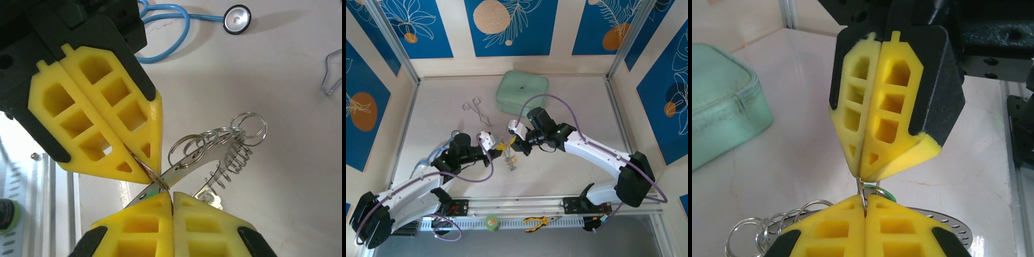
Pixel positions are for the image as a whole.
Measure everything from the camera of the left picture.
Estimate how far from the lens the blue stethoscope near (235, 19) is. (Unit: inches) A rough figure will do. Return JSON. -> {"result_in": 14}
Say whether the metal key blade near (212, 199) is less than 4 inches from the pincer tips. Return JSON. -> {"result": false}
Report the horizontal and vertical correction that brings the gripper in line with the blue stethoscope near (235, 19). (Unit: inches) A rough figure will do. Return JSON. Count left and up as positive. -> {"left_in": -4, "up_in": 3}
